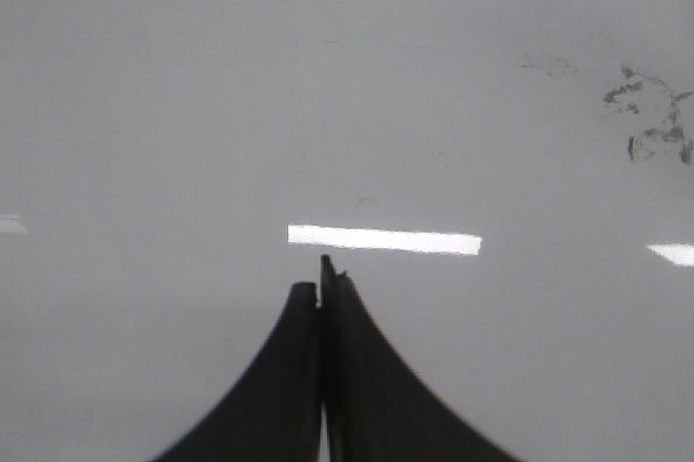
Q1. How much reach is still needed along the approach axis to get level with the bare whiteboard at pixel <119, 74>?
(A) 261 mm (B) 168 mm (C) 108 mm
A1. A

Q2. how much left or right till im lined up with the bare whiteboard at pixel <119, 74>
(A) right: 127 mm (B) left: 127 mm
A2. B

